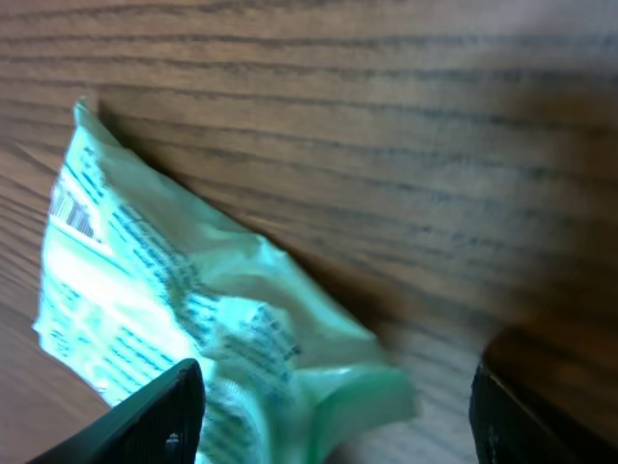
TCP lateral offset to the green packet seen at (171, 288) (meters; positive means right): -0.04
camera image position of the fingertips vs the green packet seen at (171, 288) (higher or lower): lower
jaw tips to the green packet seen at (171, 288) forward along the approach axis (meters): 0.02
